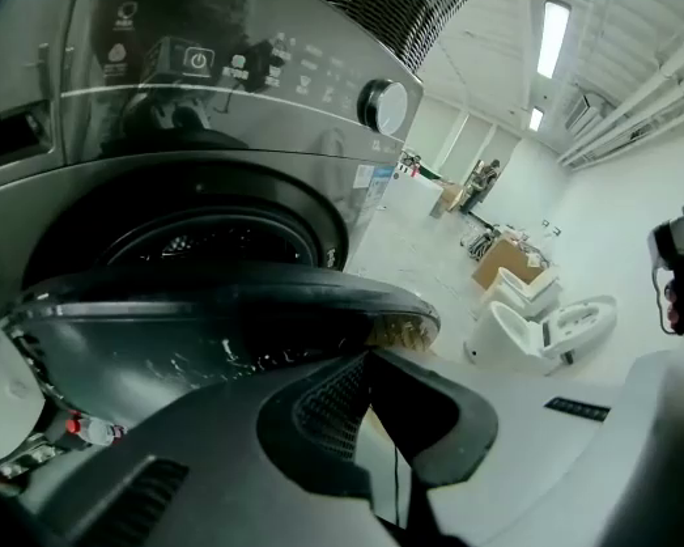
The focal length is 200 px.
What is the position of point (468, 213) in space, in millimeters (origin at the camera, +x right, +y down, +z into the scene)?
(3065, -1407, 4059)

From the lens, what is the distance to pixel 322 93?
0.431ft

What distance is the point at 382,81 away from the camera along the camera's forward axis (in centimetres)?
15.2

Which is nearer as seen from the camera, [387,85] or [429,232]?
[387,85]

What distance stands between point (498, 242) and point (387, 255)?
1.329 metres

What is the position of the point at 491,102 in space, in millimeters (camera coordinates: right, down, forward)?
(2912, -3370, 2402)

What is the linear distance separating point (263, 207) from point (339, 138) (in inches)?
4.25

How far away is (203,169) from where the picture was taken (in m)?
0.122

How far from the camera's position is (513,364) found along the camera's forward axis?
3.243 feet

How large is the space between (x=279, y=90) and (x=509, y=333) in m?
1.532

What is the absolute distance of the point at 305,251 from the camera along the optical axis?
29.8 centimetres

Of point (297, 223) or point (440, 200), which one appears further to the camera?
point (440, 200)

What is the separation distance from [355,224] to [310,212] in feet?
0.319

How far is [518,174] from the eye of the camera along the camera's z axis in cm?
293.6

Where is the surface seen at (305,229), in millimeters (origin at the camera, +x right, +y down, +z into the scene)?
(-50, -59, 262)

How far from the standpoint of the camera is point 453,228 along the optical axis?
10.500 ft

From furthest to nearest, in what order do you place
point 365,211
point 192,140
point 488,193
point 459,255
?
point 488,193, point 459,255, point 365,211, point 192,140

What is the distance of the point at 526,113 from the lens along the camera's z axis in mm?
1917

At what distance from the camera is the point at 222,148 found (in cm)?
12.0

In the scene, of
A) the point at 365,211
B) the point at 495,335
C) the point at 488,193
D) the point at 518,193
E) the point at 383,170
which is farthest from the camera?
the point at 488,193

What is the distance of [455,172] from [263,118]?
5.382m

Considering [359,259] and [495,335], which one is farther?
[359,259]

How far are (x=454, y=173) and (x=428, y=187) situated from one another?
242.1 centimetres
